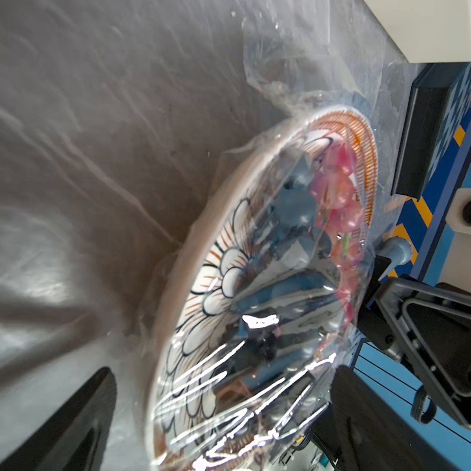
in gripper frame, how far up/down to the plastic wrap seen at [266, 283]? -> up by 0.021 m
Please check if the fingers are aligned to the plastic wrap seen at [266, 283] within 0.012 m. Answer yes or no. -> no
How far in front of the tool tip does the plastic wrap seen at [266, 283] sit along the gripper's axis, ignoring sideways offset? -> 0.026 m
